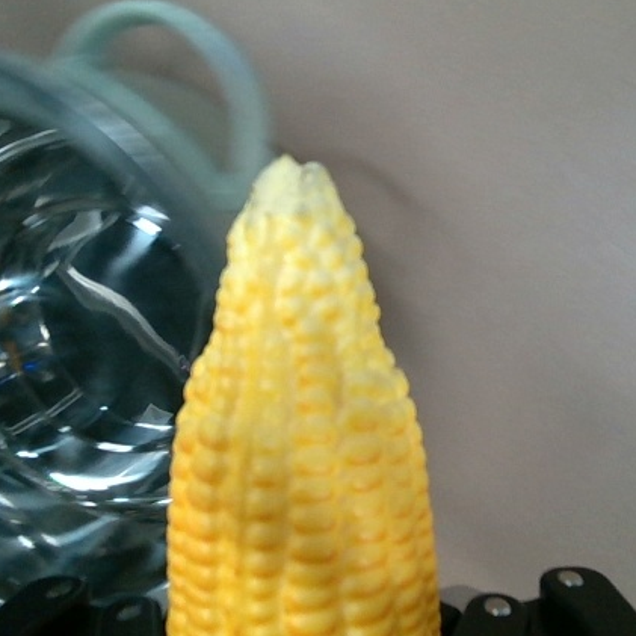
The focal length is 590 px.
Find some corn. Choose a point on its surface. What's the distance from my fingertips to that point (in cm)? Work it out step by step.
Where the fingertips would meet: pixel (320, 546), depth ~ 16.4 cm
Corn: pixel (302, 550), depth ~ 9.0 cm
Forward = object depth - fingertip depth = 9.0 - 16.4 = -7.4 cm
Right of the fingertips ~ 0.2 cm
Down from the fingertips ~ -2.6 cm
Total distance = sqrt(forward**2 + right**2 + down**2) = sqrt((-7.4)**2 + 0.2**2 + (-2.6)**2) = 7.8 cm
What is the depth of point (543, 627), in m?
0.111
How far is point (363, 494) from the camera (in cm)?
9.2
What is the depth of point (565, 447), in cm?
31.1
